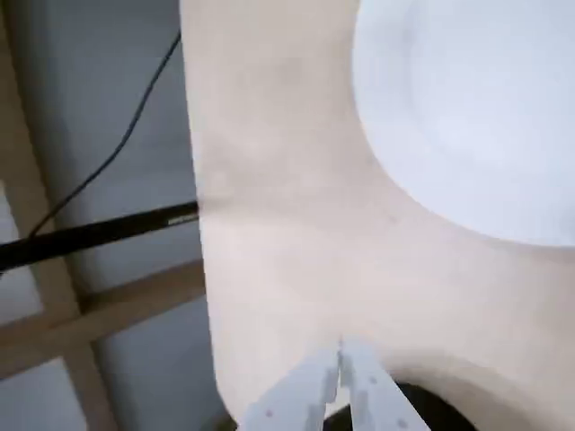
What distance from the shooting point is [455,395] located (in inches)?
9.98

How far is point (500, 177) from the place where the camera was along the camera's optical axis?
0.676ft

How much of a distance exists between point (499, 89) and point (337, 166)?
119 mm

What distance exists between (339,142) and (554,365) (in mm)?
175

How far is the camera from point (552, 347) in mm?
199

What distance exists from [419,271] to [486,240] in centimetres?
5.0

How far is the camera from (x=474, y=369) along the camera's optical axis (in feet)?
0.782

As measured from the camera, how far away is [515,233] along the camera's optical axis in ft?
0.660

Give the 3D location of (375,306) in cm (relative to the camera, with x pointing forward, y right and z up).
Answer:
(29.1, 3.1, -5.6)

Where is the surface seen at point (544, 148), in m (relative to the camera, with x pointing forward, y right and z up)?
(0.188, 0.094, 0.027)

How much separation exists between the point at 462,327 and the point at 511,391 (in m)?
0.046

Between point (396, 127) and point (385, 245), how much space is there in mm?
67

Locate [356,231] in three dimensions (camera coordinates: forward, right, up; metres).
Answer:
(0.290, 0.019, -0.011)

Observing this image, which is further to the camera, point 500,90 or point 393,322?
point 393,322

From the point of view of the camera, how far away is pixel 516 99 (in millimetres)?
193

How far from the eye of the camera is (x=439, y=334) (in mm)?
254

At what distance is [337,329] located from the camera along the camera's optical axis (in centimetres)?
32.8

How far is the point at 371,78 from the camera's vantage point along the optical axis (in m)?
0.253

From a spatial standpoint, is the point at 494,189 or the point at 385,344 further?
the point at 385,344

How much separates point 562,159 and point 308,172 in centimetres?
17.1
